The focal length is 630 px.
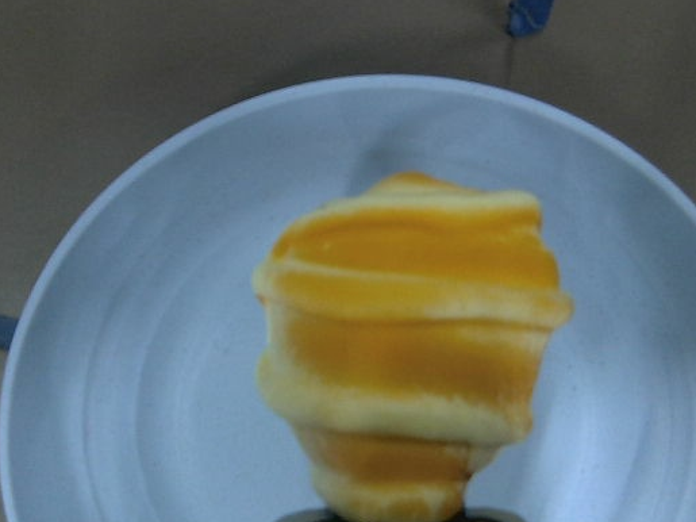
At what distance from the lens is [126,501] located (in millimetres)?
181

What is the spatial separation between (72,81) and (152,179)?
0.153 feet

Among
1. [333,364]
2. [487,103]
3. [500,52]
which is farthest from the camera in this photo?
[500,52]

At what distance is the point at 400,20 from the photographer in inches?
6.56

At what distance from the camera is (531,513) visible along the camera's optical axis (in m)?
0.186

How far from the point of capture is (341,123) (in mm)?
153

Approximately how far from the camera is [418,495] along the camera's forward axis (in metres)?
0.112

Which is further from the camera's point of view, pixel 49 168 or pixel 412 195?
pixel 49 168

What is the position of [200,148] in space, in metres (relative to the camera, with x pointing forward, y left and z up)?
(0.149, 0.035, 0.027)

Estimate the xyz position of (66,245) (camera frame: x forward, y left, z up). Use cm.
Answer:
(14.9, 6.7, 0.4)

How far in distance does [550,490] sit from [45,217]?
0.544 ft

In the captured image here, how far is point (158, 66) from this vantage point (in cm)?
17.0

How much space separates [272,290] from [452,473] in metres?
0.047

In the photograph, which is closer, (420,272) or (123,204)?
(420,272)

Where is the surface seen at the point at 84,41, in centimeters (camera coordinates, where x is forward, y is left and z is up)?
(16.9, 7.2, 6.0)

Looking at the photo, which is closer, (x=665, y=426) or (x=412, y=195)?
(x=412, y=195)

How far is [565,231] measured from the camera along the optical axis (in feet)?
0.553

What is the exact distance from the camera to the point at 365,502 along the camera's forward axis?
0.367 ft

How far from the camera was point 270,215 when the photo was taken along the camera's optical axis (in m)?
0.171

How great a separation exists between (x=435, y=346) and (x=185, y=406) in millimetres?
98

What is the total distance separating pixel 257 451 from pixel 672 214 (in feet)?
0.421

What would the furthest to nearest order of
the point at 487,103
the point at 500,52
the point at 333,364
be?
the point at 500,52 > the point at 487,103 > the point at 333,364

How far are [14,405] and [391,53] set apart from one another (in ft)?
0.437
